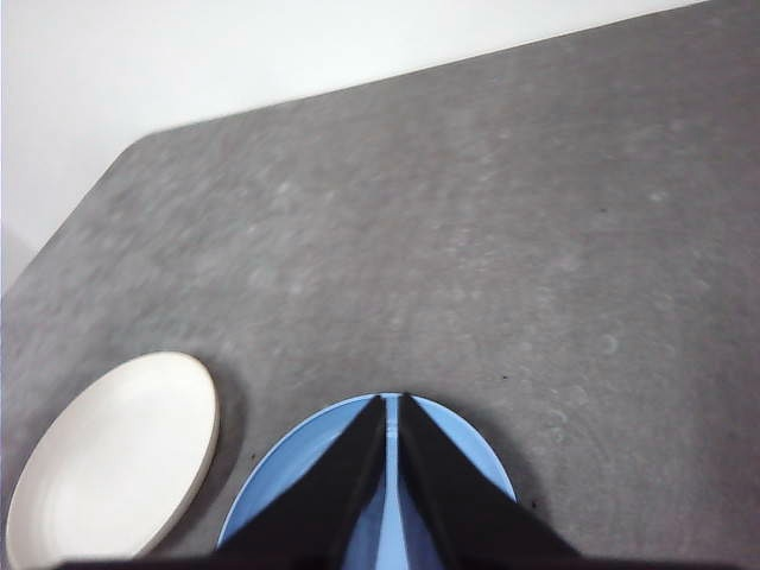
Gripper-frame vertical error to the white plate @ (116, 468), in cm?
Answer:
down 24.1
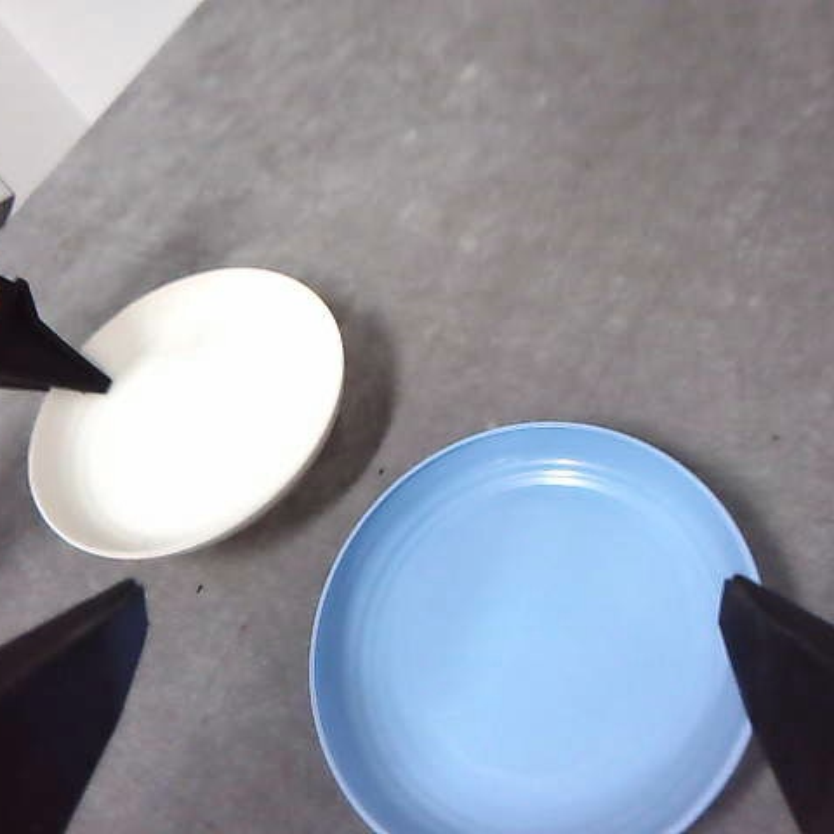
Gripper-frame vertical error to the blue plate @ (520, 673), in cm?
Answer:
down 15.7
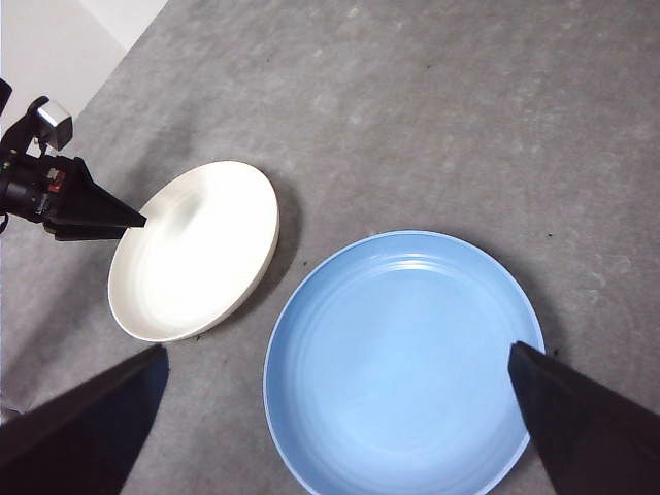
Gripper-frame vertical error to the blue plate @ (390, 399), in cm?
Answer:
down 14.6
